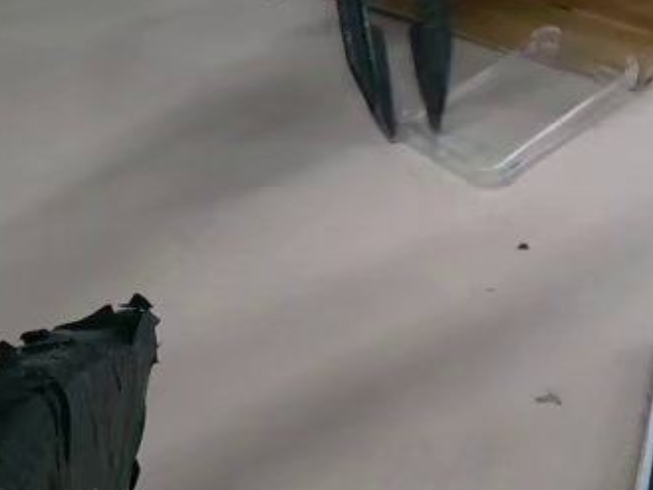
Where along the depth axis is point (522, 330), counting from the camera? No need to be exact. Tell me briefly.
About 275 mm.
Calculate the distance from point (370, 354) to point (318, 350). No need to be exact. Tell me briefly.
The distance is about 18 mm.
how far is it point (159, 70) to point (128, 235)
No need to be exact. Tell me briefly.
roughly 118 mm
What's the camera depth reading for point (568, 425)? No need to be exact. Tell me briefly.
Its depth is about 245 mm.
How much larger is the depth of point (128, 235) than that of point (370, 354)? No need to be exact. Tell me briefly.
46 mm farther.
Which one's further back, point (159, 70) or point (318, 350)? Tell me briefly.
Probably point (159, 70).
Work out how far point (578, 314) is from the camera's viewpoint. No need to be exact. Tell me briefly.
The depth is 278 mm.
